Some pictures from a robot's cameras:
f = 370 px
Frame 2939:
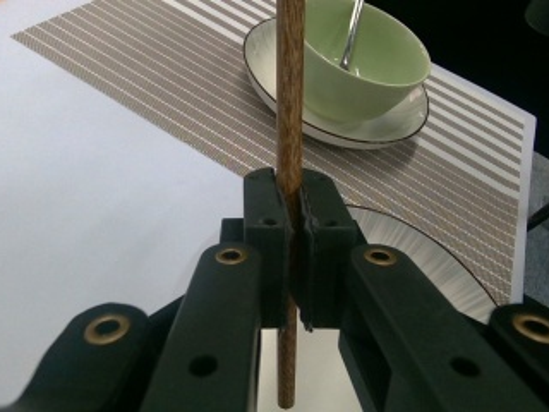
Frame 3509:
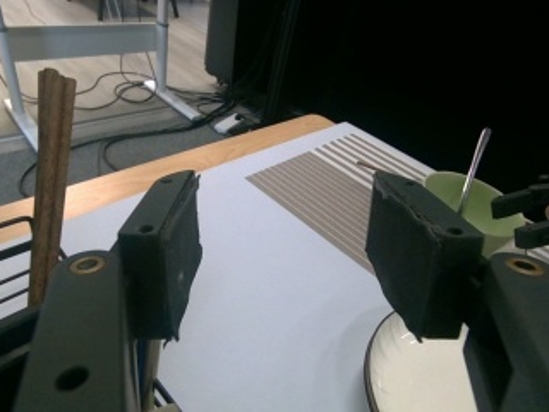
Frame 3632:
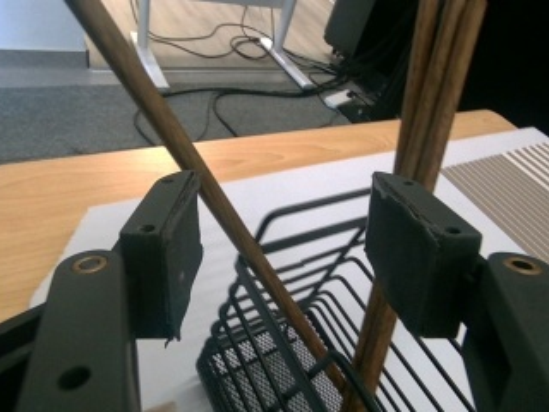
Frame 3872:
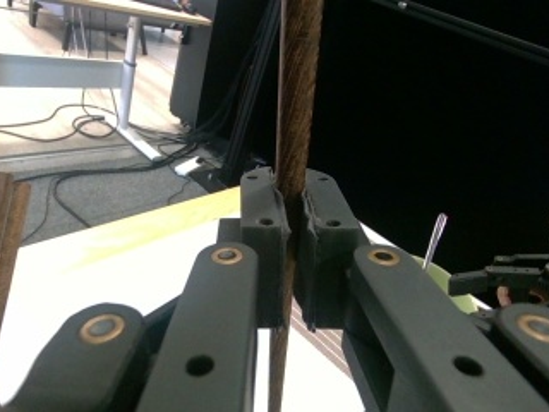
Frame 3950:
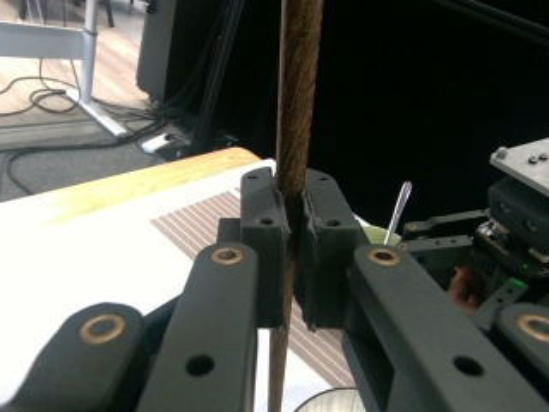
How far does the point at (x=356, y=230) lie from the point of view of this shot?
3.4 inches
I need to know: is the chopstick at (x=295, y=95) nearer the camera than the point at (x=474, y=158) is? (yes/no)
yes
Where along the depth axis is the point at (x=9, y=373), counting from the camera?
10.4 inches
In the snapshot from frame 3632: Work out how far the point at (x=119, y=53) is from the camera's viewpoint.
3.7 inches
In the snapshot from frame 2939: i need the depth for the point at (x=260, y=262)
3.0 inches
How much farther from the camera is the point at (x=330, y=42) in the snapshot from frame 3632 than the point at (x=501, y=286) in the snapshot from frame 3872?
71.0 inches
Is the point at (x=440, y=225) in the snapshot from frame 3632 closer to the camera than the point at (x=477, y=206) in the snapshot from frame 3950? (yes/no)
yes
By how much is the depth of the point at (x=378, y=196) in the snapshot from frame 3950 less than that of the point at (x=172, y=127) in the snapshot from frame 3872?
36.8 inches
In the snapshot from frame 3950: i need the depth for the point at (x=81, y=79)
74.5 inches
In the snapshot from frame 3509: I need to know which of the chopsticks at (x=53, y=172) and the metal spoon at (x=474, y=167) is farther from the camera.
the metal spoon
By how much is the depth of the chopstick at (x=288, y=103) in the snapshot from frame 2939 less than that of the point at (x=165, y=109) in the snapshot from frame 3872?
99.3 inches
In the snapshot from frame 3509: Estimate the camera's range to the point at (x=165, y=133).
71.9 inches
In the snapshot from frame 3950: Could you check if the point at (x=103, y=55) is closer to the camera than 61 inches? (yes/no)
no
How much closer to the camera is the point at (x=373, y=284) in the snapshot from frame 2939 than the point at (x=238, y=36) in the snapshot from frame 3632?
81.9 inches
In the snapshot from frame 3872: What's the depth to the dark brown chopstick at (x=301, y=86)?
3.5 inches
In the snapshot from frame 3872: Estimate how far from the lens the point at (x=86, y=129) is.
78.5 inches
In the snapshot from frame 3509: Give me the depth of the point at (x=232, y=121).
79.1 inches
